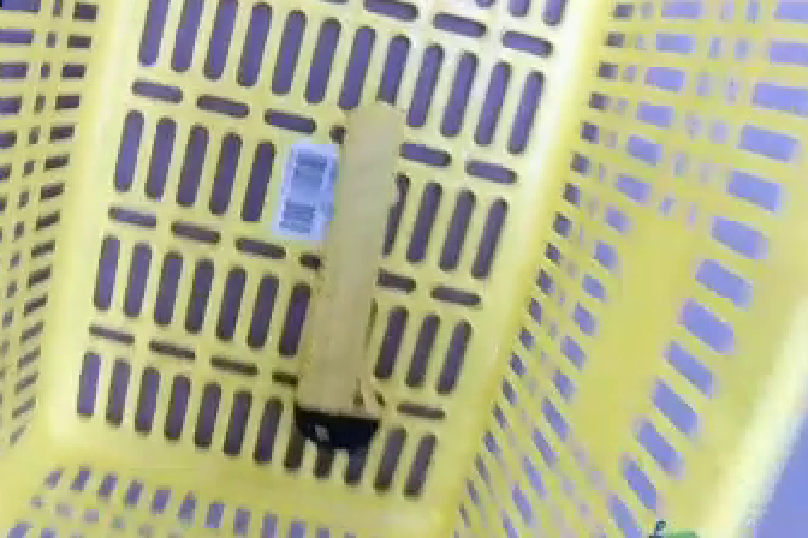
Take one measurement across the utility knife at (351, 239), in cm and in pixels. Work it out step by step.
True span ≈ 14.0 cm
Edges: (336, 446), (361, 104)
Span in pixels = sqrt((361 - 336)^2 + (446 - 104)^2) = 343 px
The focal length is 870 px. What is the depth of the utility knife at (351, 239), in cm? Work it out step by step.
Depth = focal length * true span / span in pixels = 870 * 14.0 / 343 = 35.5 cm
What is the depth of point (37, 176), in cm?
31.1
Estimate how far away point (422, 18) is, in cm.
32.5
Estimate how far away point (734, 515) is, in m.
0.186
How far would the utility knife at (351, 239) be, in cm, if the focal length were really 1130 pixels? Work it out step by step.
Depth = focal length * true span / span in pixels = 1130 * 14.0 / 343 = 46.1 cm
